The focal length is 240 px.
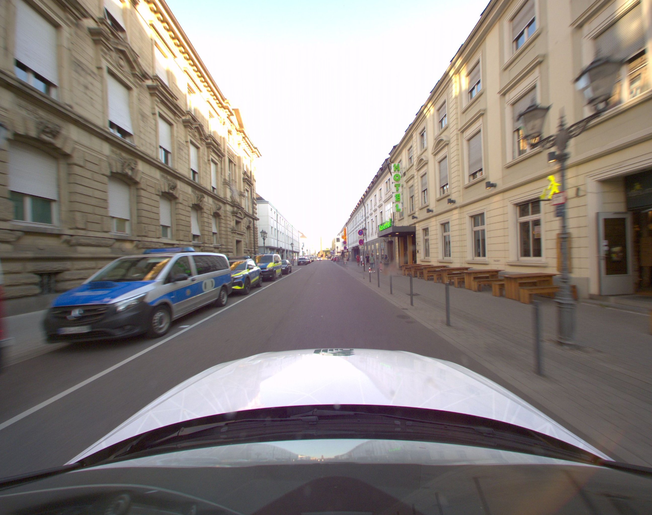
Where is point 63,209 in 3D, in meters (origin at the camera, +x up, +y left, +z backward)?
(1.83, 10.52, -9.61)

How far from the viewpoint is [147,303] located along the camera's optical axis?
5000 millimetres

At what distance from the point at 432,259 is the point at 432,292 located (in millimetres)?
7546

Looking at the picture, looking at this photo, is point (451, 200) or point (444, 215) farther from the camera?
point (444, 215)

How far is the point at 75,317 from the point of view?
451 cm

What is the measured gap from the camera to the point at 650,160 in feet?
18.2

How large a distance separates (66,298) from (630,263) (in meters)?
13.4

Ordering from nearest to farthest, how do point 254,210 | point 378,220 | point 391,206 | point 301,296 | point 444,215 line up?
point 301,296 < point 444,215 < point 391,206 < point 378,220 < point 254,210

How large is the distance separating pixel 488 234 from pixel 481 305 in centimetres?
544

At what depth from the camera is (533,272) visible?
8137 mm

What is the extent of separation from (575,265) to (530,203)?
9.20 ft

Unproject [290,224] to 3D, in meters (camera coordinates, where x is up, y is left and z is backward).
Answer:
(9.01, 11.82, -71.79)

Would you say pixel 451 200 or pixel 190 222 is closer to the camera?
pixel 451 200

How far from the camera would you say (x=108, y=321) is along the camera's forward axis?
4525 mm

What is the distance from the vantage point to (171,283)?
575cm

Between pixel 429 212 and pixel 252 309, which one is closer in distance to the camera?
pixel 252 309

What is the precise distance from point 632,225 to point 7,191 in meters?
19.1

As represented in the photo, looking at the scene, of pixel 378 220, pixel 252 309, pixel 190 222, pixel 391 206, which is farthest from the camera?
pixel 378 220

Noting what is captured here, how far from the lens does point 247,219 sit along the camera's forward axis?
107ft

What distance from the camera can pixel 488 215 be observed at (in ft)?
36.7

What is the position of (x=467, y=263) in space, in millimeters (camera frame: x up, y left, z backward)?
(-371, -7231, -12888)

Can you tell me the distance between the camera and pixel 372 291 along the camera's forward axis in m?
10.7

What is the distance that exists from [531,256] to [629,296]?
3073 mm
